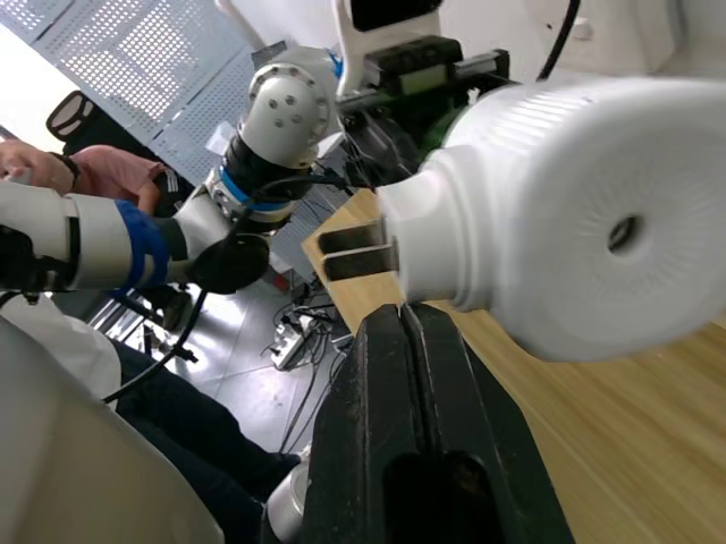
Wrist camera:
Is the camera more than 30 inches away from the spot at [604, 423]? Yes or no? No
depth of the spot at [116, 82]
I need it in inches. Approximately 47.6 inches
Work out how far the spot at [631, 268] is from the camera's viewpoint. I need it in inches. Approximately 3.3 inches
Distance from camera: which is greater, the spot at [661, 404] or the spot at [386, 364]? The spot at [661, 404]
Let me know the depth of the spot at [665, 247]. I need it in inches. Approximately 3.2 inches
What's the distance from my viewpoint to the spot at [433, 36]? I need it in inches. Approximately 7.5 inches
